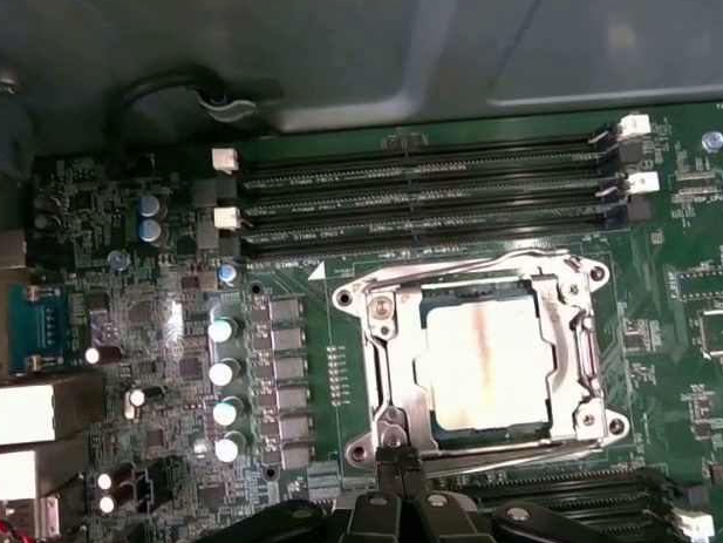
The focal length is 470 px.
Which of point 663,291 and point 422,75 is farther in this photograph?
point 663,291

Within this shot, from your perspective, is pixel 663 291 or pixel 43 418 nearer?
pixel 43 418

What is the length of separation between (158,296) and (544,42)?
15.3 cm

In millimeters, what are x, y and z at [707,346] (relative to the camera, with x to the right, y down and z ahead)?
(129, 28, 171)

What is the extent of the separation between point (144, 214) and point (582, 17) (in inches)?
5.91

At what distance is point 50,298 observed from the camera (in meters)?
0.168

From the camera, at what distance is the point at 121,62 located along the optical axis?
12.6cm

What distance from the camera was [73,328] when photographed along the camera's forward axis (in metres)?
0.169

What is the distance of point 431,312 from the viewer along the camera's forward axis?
6.43 inches

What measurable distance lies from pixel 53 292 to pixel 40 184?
42 millimetres

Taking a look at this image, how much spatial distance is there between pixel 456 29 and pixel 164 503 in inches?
7.13

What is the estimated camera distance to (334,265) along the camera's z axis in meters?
0.172

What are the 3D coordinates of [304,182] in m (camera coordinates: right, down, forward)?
(-0.021, -0.033, 0.173)

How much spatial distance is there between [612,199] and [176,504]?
192 millimetres

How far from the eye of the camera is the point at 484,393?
0.160 meters

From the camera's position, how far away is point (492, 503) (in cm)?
16.2

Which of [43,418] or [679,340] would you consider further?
[679,340]

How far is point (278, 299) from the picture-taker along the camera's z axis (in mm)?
165

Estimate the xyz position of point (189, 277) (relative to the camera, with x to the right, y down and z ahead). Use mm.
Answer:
(-63, 2, 171)

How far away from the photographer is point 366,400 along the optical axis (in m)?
0.167

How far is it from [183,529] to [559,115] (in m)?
0.207
